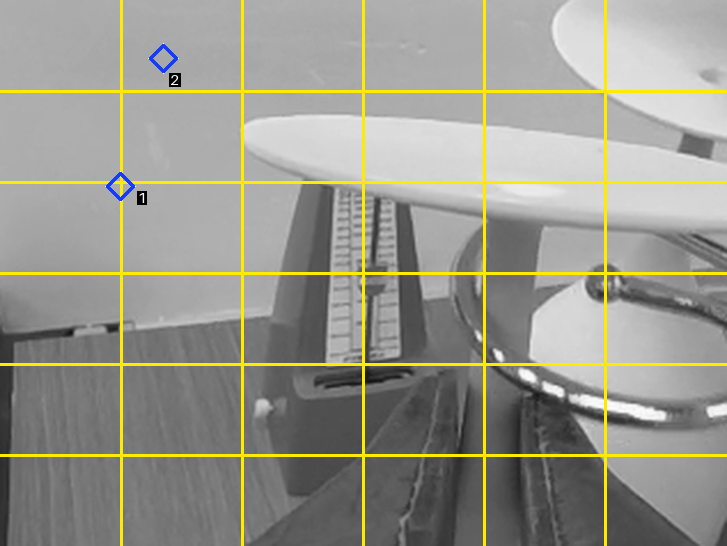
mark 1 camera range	28.9 in.
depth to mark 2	27.2 in.
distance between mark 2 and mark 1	3.9 in.
